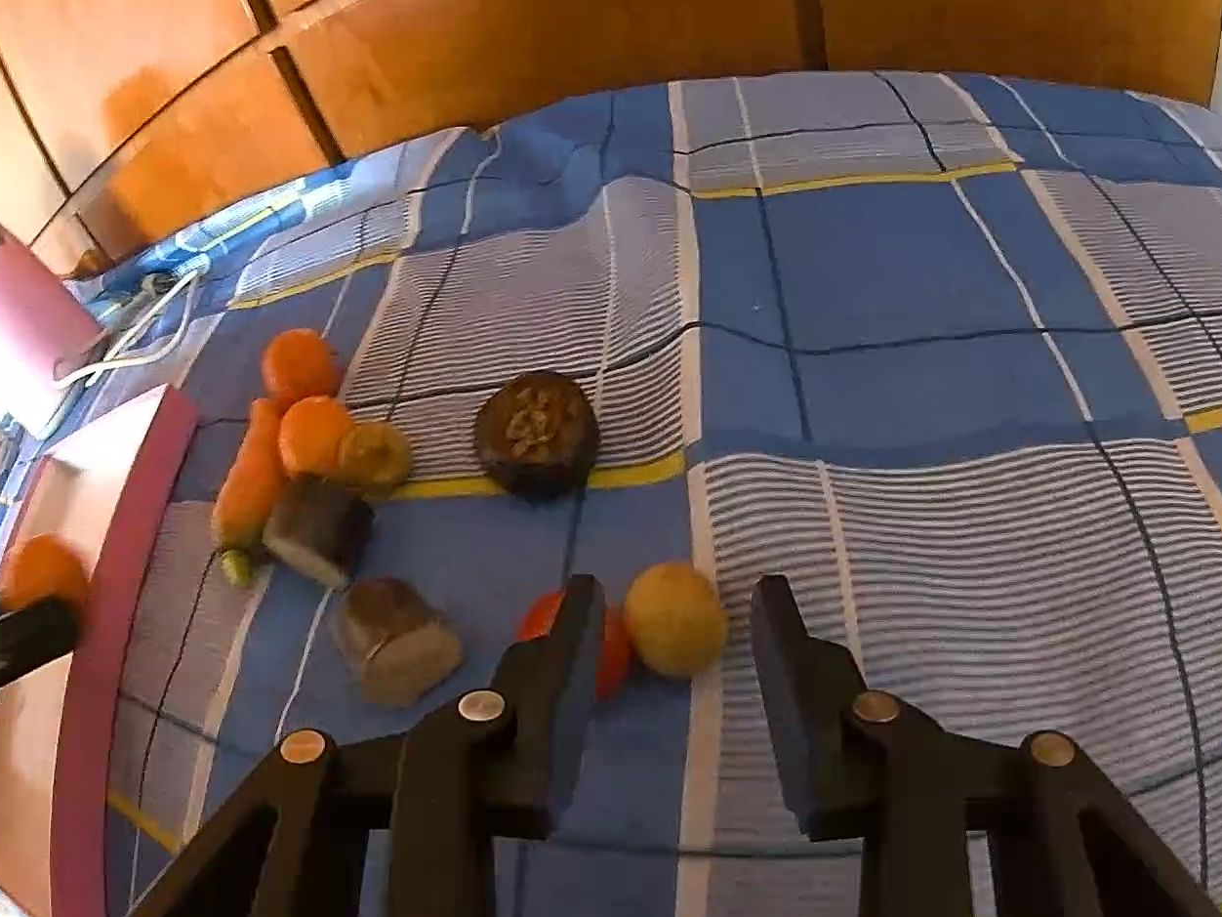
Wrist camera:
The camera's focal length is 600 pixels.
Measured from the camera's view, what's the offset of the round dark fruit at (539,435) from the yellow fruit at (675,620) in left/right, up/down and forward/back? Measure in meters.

left 0.041, up 0.042, forward 0.046

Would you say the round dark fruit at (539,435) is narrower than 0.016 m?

No.

